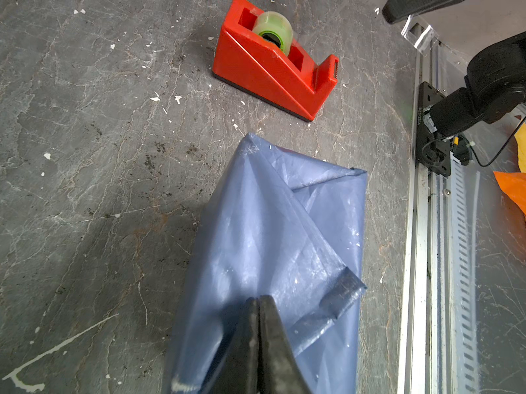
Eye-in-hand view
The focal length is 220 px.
(1) What's the lateral misalignment of the red tape dispenser relative to the jaws?
Solution: right 5 millimeters
(2) Approach-axis distance from fingertips to the red tape dispenser, please.
a) 225 millimeters b) 125 millimeters
Solution: a
(3) gripper cam: up or down to line up with the red tape dispenser?
a) down b) up
Solution: b
